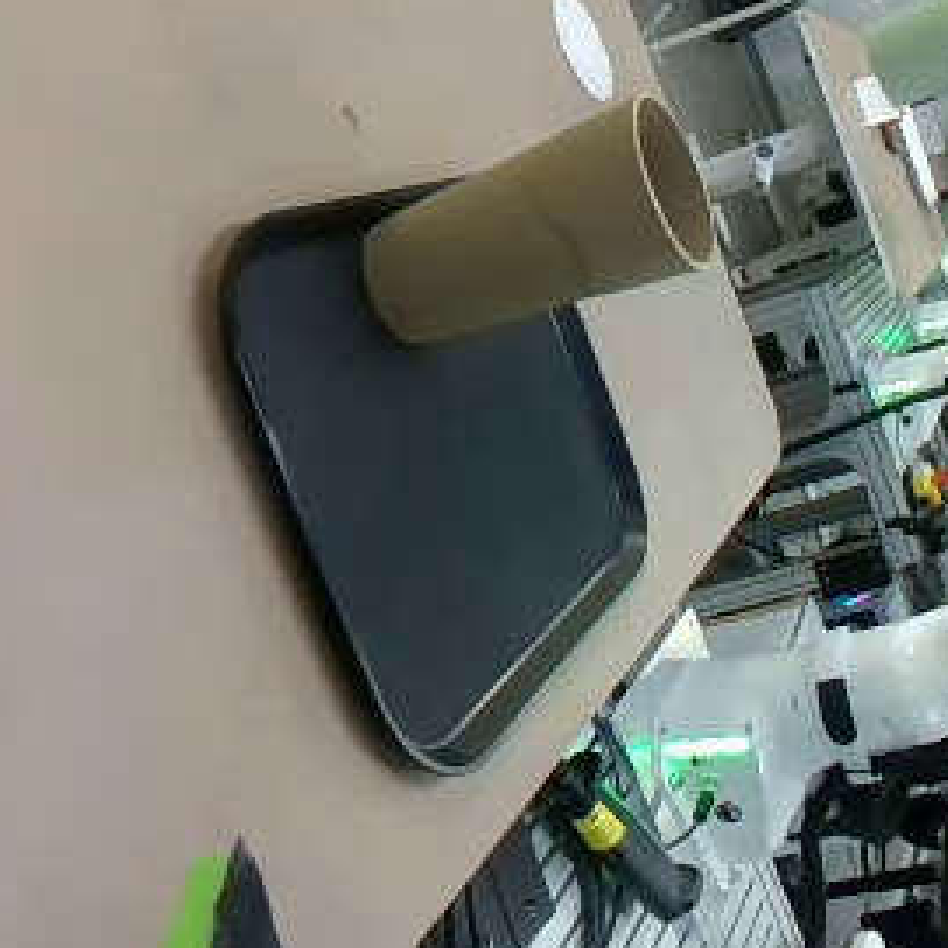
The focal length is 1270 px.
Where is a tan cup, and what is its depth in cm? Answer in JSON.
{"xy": [599, 211], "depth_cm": 54.9}
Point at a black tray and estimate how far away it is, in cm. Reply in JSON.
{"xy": [460, 491], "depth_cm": 63.9}
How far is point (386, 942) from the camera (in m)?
0.472
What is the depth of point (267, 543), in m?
0.493
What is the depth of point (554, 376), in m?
0.783
